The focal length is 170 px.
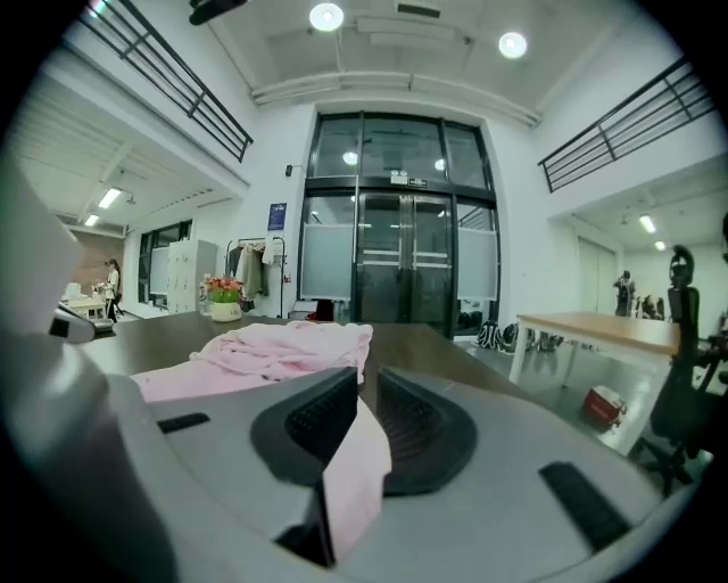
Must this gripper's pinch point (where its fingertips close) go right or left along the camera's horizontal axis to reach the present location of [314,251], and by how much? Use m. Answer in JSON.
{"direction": "left", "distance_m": 0.863}

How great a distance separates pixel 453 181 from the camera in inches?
103.98

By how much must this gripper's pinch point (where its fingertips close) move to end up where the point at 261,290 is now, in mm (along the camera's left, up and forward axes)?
(1489, -44, 2087)

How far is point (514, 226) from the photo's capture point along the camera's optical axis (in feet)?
7.52

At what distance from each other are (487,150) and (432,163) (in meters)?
1.29

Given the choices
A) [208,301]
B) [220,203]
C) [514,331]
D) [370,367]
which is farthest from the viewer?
[220,203]

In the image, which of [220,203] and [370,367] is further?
[220,203]

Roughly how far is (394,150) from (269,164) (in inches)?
89.15

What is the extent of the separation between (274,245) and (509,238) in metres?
3.69

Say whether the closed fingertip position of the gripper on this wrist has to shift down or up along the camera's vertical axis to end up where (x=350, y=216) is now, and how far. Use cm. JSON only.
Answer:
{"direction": "up", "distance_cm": 116.2}

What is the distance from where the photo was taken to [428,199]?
2624 millimetres

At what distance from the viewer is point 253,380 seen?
0.700 ft

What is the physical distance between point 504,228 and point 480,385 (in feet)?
10.69

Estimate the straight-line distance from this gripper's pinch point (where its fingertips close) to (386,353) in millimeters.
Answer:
334

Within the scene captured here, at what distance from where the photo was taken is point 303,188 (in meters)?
2.59

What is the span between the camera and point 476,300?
2.68m

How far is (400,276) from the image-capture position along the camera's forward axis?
265.8 cm

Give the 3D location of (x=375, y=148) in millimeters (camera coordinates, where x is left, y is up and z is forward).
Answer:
(-163, 2520, 2705)

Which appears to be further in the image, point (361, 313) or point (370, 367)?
point (361, 313)

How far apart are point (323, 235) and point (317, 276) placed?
68.5 centimetres

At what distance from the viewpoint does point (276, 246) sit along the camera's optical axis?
2318mm

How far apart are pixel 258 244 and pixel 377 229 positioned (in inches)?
70.02

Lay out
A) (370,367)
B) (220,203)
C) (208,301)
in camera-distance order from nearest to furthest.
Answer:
(370,367)
(208,301)
(220,203)

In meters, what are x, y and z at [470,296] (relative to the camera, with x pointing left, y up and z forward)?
(-1.772, -0.217, 2.684)

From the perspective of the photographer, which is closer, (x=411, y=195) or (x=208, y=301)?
(x=208, y=301)

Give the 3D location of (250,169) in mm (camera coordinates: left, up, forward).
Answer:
(2096, 2072, 2395)

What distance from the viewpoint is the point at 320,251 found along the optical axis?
273.8 centimetres
